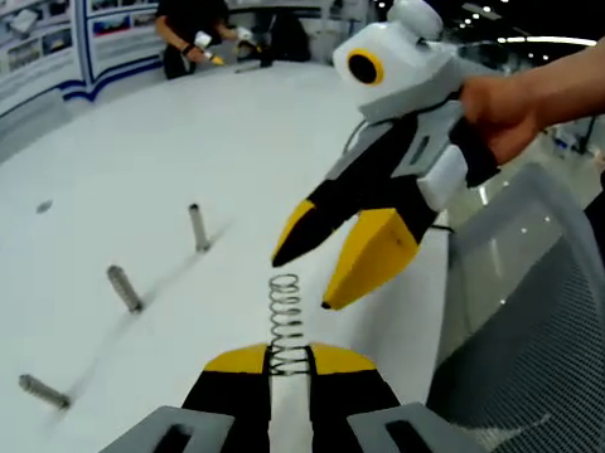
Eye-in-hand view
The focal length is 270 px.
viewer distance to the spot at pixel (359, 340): 219 millimetres
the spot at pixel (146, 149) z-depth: 464 millimetres
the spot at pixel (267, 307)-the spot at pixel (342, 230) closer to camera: the spot at pixel (267, 307)
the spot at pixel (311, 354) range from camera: 101 millimetres
